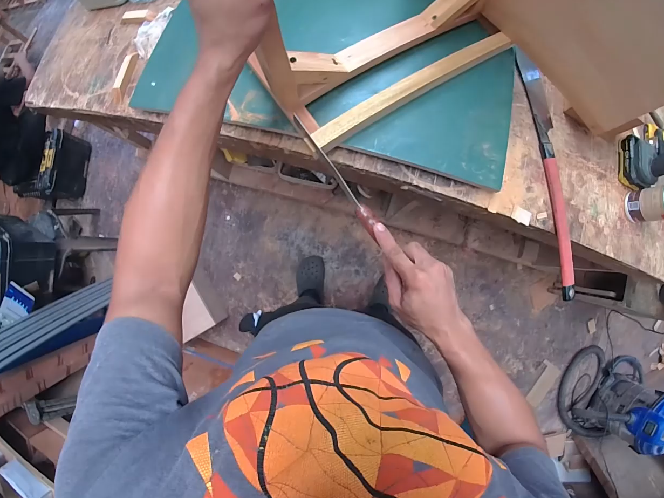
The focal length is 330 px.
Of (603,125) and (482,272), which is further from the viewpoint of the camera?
(482,272)

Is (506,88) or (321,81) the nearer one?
(321,81)

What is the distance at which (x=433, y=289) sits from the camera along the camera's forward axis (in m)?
0.378

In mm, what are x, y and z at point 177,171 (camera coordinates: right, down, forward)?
(-130, -64, 252)

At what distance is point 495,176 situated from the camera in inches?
18.90

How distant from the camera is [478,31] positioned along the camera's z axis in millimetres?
469

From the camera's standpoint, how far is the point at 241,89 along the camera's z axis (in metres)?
0.483

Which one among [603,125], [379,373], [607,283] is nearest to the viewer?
[379,373]

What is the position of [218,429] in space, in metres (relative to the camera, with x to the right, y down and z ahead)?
(-0.078, 0.122, 0.192)

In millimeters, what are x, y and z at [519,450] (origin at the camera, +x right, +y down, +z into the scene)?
(216, 239, 291)

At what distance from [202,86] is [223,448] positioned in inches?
10.36

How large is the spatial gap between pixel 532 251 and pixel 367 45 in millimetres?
1007

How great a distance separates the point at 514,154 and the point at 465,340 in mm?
356

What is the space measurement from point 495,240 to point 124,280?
3.758ft

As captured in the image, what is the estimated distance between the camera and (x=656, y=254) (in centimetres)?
51.4

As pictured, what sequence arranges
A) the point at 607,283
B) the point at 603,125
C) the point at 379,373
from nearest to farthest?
the point at 379,373
the point at 603,125
the point at 607,283

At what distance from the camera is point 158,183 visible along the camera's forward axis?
25.0cm

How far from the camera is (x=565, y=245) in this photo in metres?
0.500

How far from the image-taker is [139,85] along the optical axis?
496 mm

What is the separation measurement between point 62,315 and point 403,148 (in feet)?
4.079

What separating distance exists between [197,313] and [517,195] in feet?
3.689

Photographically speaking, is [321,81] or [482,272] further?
[482,272]

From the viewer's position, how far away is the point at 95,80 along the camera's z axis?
0.529m
